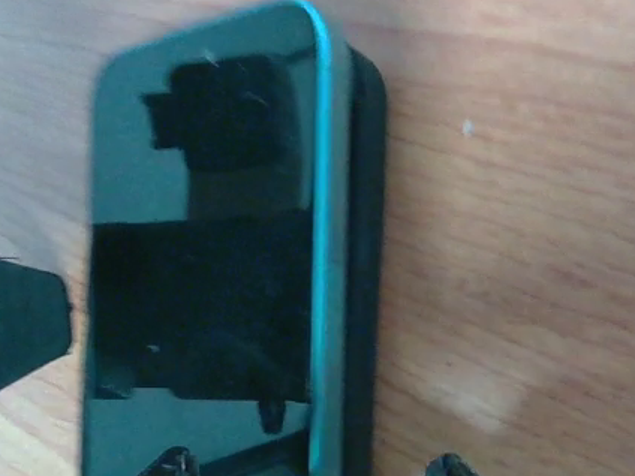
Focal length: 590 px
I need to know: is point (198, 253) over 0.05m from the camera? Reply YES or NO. YES
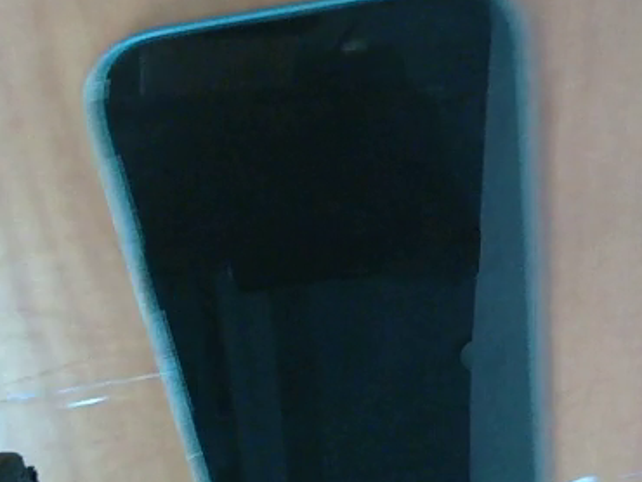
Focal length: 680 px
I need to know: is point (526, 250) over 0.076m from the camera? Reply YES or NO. YES
